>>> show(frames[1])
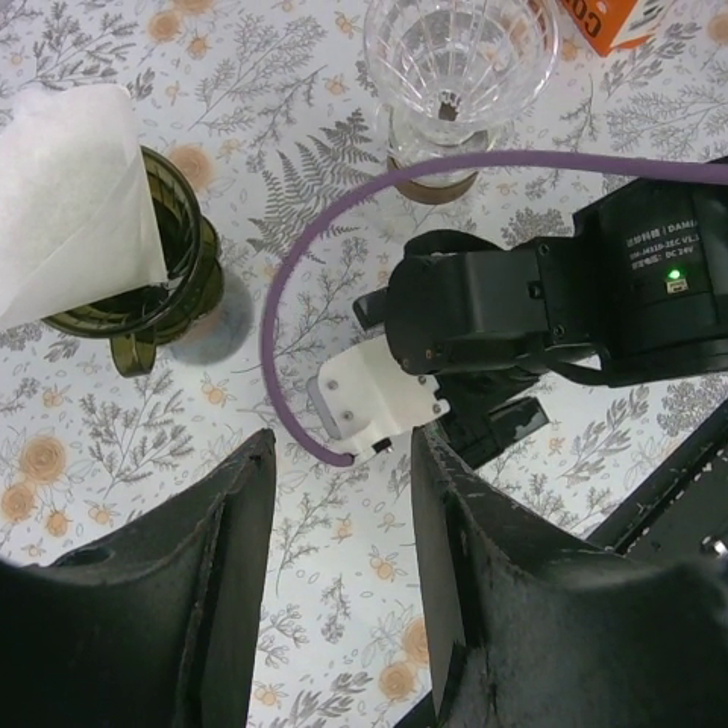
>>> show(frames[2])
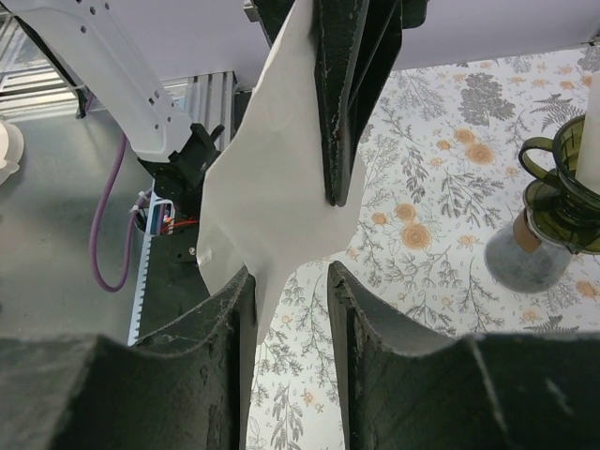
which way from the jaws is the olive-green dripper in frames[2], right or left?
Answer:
right
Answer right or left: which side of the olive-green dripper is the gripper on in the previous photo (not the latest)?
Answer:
right
